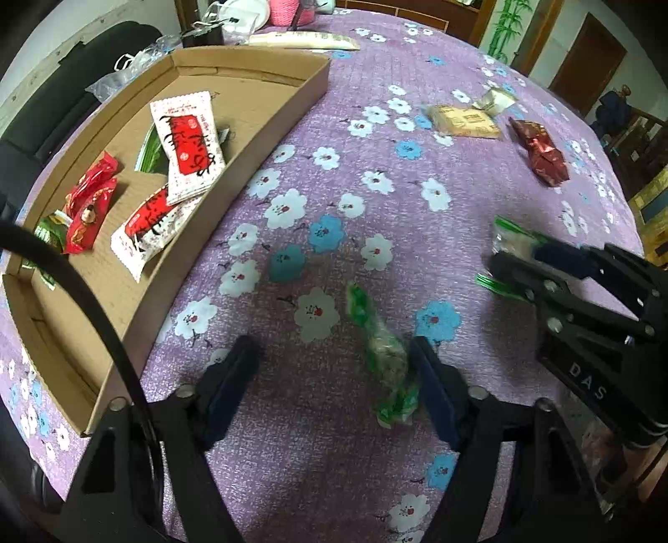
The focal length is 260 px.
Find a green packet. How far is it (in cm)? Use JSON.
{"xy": [386, 355], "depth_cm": 11.4}
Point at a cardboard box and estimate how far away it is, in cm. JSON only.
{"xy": [263, 91], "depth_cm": 18.0}
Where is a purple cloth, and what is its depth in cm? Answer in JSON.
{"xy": [304, 464], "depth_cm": 9.8}
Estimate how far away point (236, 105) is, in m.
0.171
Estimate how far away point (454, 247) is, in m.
0.143
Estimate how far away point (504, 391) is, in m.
0.114
